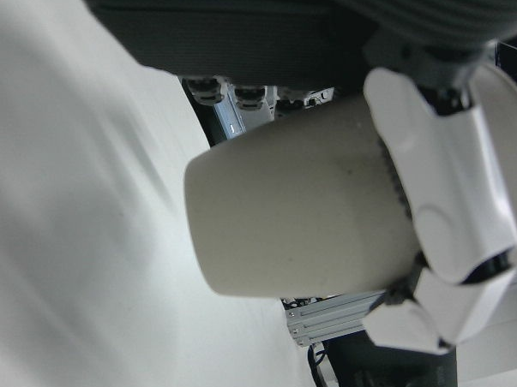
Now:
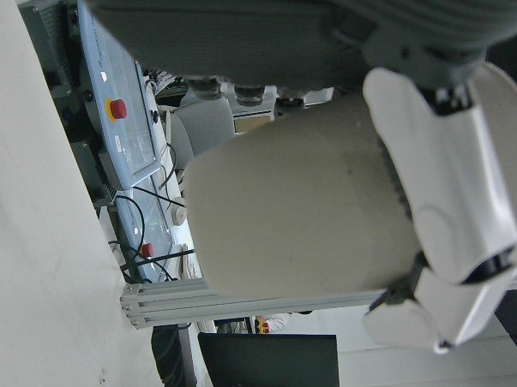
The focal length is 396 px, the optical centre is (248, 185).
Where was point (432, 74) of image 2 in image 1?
on the gripper
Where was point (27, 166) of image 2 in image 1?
hidden
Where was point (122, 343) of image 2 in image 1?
[297, 363]
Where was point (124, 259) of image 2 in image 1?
hidden
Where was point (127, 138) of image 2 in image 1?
hidden
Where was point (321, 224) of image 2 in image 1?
moved
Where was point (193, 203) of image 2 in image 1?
moved
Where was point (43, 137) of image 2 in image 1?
hidden
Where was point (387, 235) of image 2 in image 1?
moved
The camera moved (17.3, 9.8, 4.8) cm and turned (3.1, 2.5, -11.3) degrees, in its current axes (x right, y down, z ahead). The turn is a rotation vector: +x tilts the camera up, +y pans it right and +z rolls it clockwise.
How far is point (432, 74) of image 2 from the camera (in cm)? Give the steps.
In image 1: it moves with the camera, so can't triangulate
Depth by eye ≈ 7.0 cm
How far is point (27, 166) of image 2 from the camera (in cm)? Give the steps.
In image 1: hidden, so can't triangulate
Depth by eye ≈ 40.9 cm
